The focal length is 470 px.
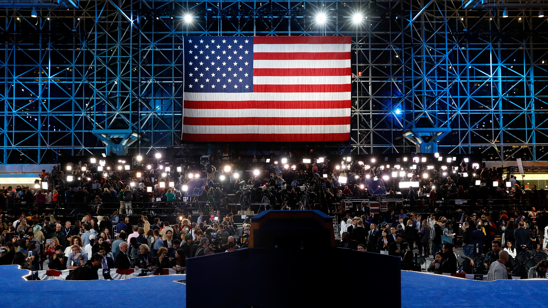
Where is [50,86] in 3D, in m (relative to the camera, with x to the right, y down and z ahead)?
(-12.22, -3.72, 25.80)

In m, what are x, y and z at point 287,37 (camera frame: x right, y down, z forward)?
(0.65, -5.72, 23.11)

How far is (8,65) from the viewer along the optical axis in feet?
82.3

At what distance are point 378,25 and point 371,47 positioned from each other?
4.09ft

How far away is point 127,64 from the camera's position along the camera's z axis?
2522 cm

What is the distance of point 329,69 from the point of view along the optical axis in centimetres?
2306

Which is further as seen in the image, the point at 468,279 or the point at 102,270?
the point at 102,270

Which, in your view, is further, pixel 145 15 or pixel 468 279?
pixel 145 15

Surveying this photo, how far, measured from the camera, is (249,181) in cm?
1806

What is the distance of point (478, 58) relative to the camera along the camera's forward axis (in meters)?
26.5

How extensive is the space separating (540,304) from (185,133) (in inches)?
795

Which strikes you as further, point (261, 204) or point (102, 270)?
point (261, 204)

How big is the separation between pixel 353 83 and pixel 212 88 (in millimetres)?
7806

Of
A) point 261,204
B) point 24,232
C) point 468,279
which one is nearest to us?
point 468,279

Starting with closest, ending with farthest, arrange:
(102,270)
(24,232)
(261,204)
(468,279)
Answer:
(468,279) < (102,270) < (24,232) < (261,204)

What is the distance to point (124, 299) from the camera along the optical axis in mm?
4340

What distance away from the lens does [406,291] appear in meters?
4.72

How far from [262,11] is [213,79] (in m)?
4.01

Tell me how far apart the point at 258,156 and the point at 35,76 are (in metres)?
13.5

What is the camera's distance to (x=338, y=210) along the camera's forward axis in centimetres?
1742

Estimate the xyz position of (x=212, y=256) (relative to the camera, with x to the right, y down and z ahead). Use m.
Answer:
(-0.44, 0.74, 3.41)

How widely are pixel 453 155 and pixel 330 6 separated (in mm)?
10729

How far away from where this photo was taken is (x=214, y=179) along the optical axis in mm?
19266
